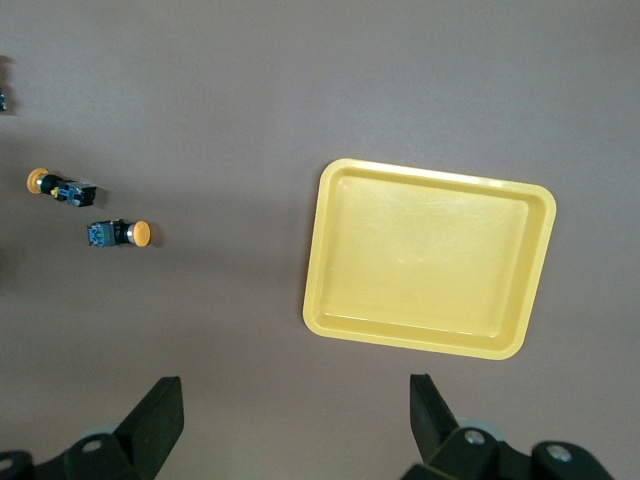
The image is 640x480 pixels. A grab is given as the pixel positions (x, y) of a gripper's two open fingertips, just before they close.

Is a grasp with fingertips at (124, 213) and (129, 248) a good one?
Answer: Yes

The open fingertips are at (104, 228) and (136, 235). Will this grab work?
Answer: No

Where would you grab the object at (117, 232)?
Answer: [[121, 213], [124, 249]]

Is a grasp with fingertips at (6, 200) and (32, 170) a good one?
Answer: No

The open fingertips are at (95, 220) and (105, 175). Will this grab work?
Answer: No

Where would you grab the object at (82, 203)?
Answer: [[63, 204], [68, 171]]

